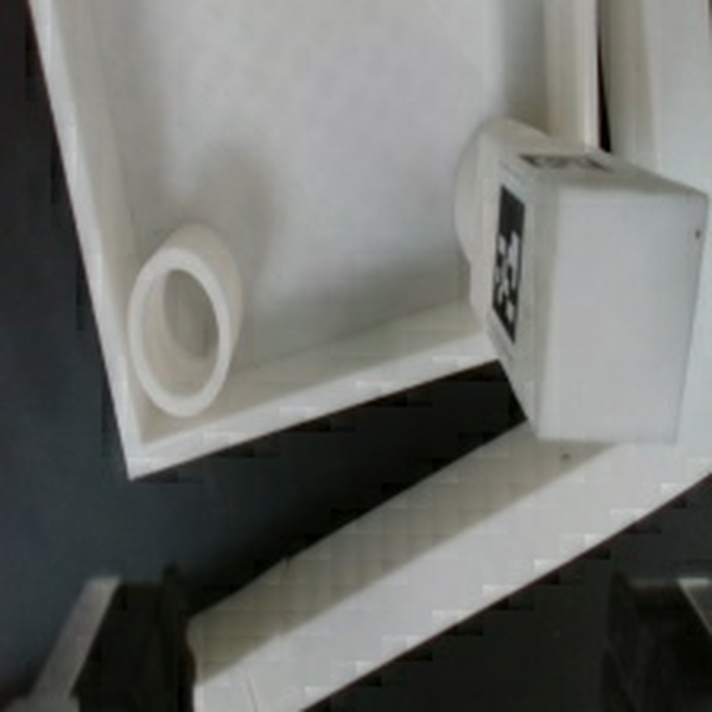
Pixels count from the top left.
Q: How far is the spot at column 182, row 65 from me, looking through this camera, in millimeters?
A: Approx. 178mm
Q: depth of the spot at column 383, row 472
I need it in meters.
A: Approx. 0.214m
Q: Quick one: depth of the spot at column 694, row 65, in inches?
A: Approx. 6.2in
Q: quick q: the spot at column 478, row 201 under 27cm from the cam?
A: Yes
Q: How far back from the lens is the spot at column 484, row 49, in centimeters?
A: Approx. 18.1cm
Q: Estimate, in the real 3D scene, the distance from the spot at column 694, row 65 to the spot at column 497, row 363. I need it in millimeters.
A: Approx. 87mm
